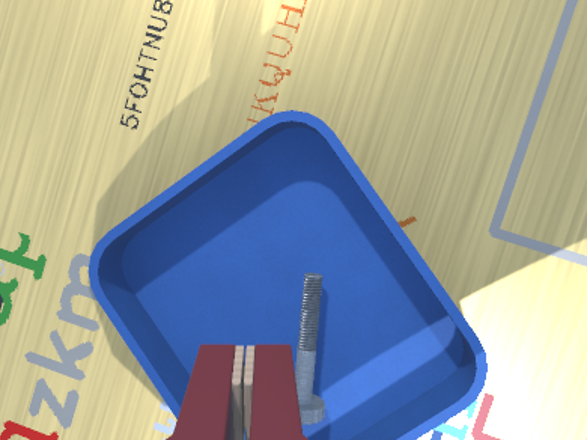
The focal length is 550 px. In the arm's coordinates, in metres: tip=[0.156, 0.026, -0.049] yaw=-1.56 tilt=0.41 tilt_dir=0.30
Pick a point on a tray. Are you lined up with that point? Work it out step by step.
Tray: pixel (255, 285)
Where the gripper would land: (262, 346)
Offset right in the image ≈ -0.003 m
Offset up in the image ≈ 0.020 m
Image right, in the arm's axes = (cos(yaw), sin(yaw)) = (cos(-1.56), sin(-1.56)) = (0.011, -1.000)
Image up, in the arm's axes = (-sin(yaw), cos(yaw)) = (1.000, 0.011)
Move = offset right * image right + offset up * image up = -0.003 * (0.011, -1.000) + 0.020 * (1.000, 0.011) = (0.020, 0.003) m
New position = tip + move = (0.156, 0.026) + (0.020, 0.003) = (0.176, 0.029) m
Length of the move = sqrt(0.020^2 + 0.003^2) = 0.02022 m
Lined up (within 0.02 m)? 0.02022 >= 0.02, so no
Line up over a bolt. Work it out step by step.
Bolt: pixel (307, 351)
Where the gripper would land: (262, 346)
Offset right in the image ≈ 0.015 m
Offset up in the image ≈ 0.003 m
Image right, in the arm's axes = (cos(yaw), sin(yaw)) = (cos(-1.56), sin(-1.56)) = (0.011, -1.000)
Image up, in the arm's axes = (-sin(yaw), cos(yaw)) = (1.000, 0.011)
Move = offset right * image right + offset up * image up = 0.015 * (0.011, -1.000) + 0.003 * (1.000, 0.011) = (0.003, -0.015) m
New position = tip + move = (0.156, 0.026) + (0.003, -0.015) = (0.159, 0.011) m
Length of the move = sqrt(0.003^2 + (-0.015)^2) = 0.015 m
Already lined up (within 0.02 m)? 0.015 < 0.02, so yes
